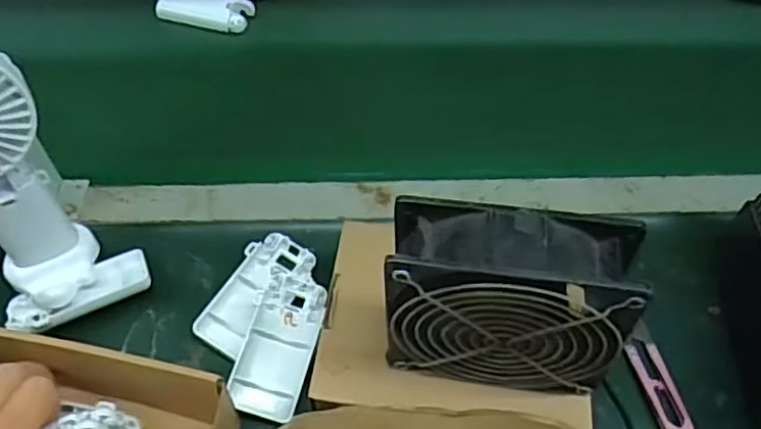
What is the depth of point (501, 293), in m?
0.319
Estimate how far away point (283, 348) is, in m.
0.434
